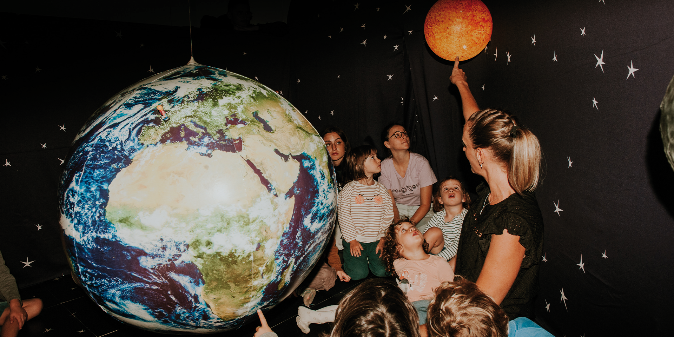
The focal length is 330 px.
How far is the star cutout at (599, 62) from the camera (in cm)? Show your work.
Edges: (602, 49), (604, 72)
Physical span ≈ 12.3 cm
Apparent span = √((604 − 602)² + (72 − 49)²) = 23 px
Distance = focal length × physical span ÷ apparent span = 330 × 12.3 ÷ 23 = 176.5 cm
